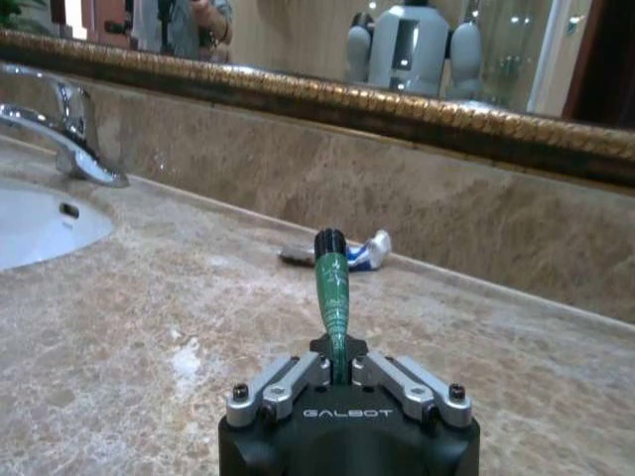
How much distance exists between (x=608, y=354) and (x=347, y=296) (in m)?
0.320

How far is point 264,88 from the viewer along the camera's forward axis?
514 millimetres

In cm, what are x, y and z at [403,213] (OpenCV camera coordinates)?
(12.6, -3.4, 48.7)

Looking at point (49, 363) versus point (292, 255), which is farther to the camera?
point (292, 255)

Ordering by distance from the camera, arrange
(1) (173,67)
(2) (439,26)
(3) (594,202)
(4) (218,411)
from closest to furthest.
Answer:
(4) (218,411) < (3) (594,202) < (1) (173,67) < (2) (439,26)

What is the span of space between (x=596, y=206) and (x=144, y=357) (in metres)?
0.521

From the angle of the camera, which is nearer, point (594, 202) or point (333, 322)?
point (333, 322)

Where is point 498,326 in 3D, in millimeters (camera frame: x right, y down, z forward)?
(198, 69, 355)

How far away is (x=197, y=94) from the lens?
0.567 meters

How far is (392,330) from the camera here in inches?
12.29

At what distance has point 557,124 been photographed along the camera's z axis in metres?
0.400

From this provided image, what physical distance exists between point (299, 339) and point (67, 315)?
0.180 metres

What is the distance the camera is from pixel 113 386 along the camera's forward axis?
7.82 inches

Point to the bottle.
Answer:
(332, 289)

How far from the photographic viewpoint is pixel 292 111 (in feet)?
1.695

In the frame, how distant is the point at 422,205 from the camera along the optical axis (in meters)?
0.476

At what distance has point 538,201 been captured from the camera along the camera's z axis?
1.407 ft

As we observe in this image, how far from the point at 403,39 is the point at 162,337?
123.1 cm
